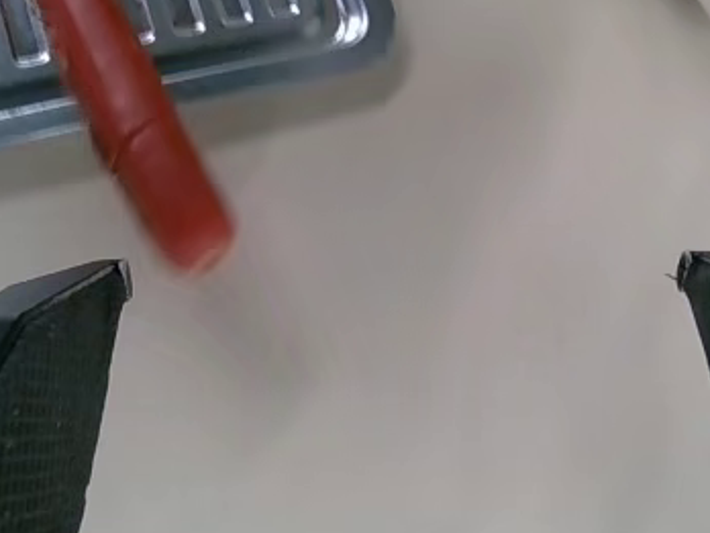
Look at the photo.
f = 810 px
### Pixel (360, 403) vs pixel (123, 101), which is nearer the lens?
Pixel (123, 101).

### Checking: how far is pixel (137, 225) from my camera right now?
I'd estimate 18.1 cm.

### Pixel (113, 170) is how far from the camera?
Somewhere near 16.0 cm.

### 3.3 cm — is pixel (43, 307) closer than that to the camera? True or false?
false

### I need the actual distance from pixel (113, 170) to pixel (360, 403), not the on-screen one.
About 7.4 cm.

